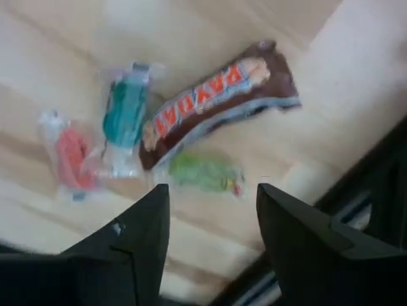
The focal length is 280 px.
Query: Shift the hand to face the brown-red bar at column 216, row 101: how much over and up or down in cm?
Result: left 0.0 centimeters; up 3.1 centimeters
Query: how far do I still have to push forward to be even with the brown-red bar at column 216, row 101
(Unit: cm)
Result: 3.9 centimeters
